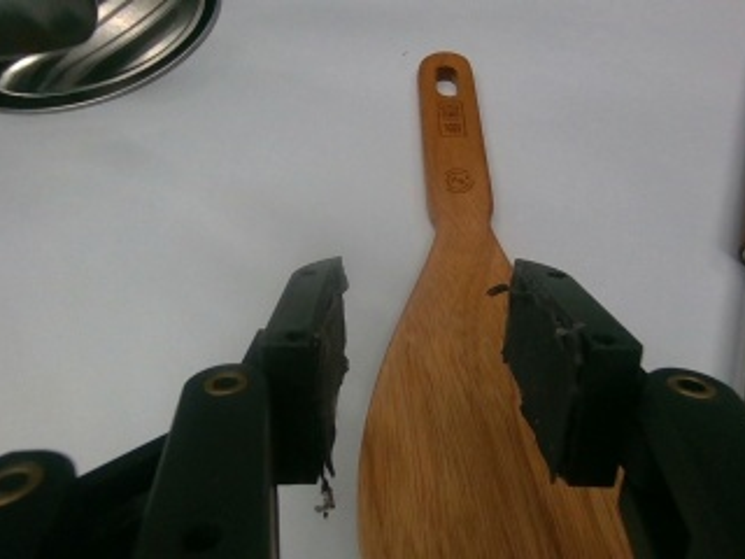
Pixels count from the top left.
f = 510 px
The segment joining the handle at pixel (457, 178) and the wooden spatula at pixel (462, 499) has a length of eleven centimetres.
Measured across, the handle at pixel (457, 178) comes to two centimetres.
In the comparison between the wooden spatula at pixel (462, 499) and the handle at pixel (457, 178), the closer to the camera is the wooden spatula.
